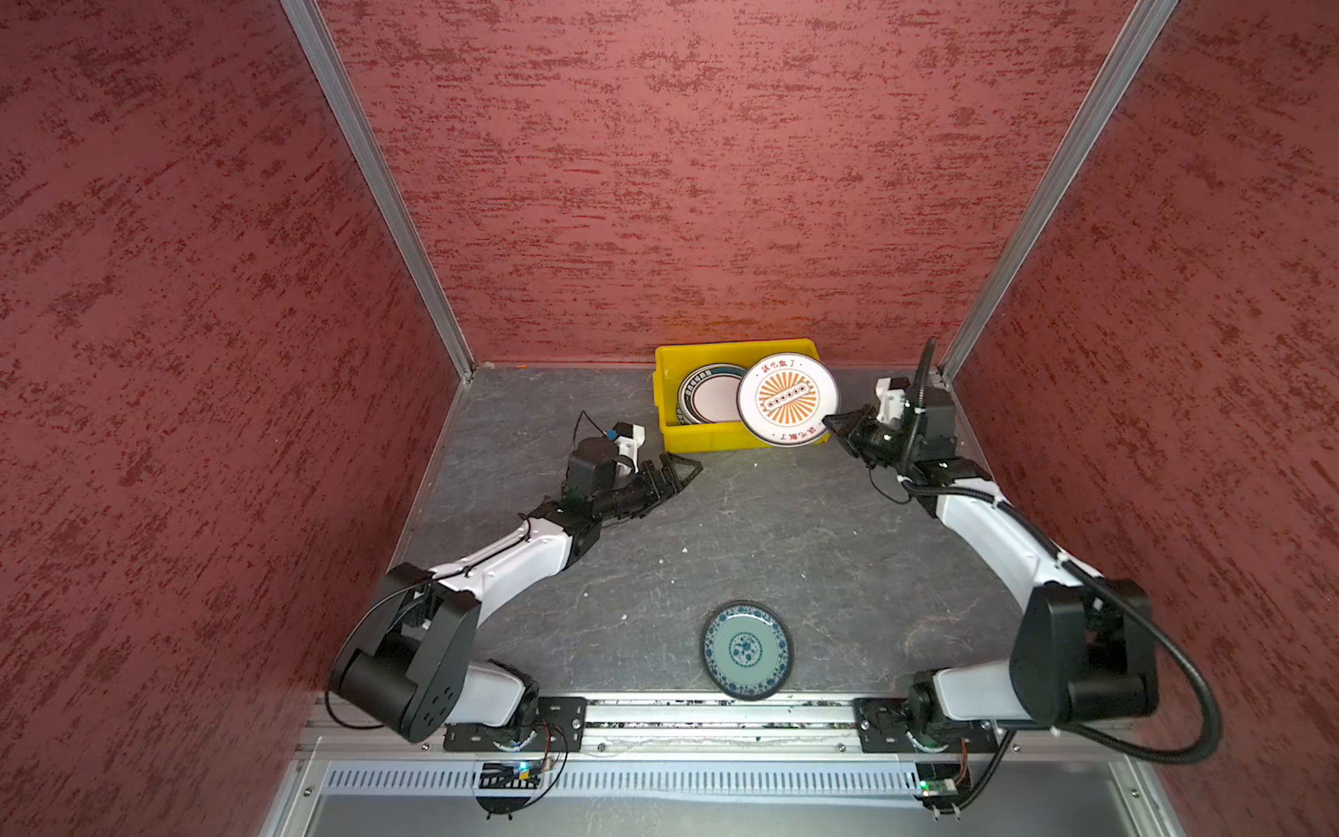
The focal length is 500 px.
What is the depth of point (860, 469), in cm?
106.9
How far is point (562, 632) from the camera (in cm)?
84.3
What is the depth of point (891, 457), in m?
0.74
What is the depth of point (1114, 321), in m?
0.81
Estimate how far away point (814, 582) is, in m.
0.90
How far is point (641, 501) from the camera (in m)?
0.77
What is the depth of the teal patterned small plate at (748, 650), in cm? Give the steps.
Real size ~ 14.7 cm
Edge pixels: (702, 650), (793, 650)
Apparent size = 793 - 702 = 91 px
Depth = focal length * real size / apparent size = 500 * 14.7 / 91 = 80.8 cm
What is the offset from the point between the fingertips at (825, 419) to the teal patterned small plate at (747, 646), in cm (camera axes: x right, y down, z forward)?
-14.0, 37.1, -4.7
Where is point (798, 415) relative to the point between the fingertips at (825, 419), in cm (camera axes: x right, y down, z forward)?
-4.1, -0.7, 2.0
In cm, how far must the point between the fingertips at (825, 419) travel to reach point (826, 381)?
7.6
